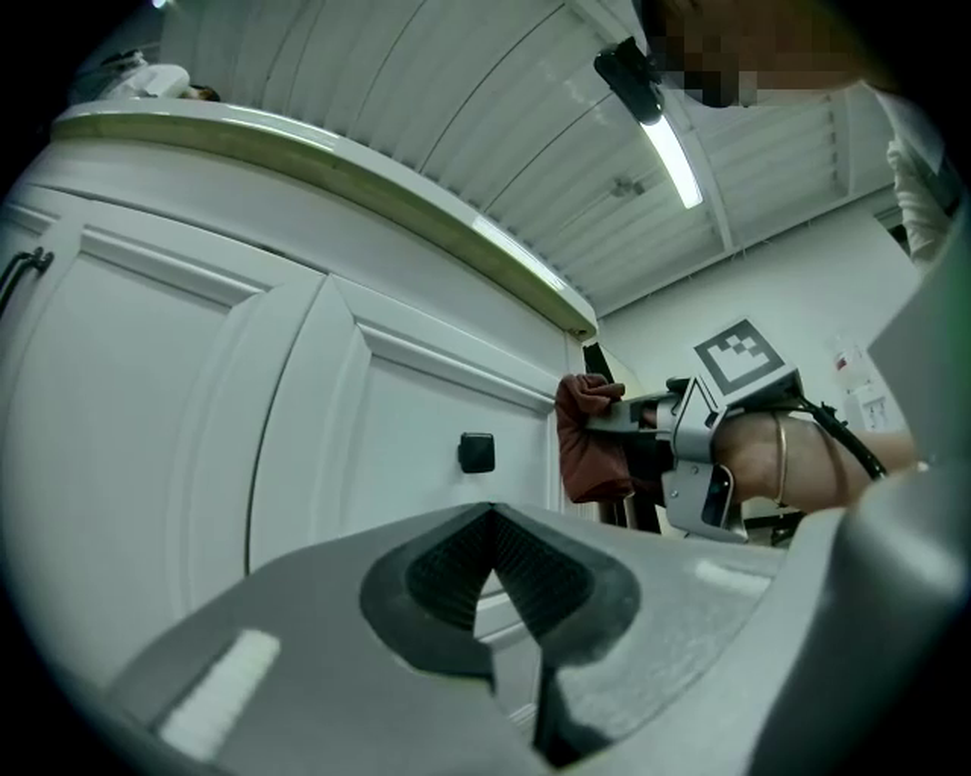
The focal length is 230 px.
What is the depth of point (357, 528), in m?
0.12
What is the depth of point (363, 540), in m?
0.07
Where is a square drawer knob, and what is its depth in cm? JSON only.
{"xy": [477, 450], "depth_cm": 17.1}
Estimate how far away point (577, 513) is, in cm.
24.7
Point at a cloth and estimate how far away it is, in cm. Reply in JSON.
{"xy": [593, 441], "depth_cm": 22.1}
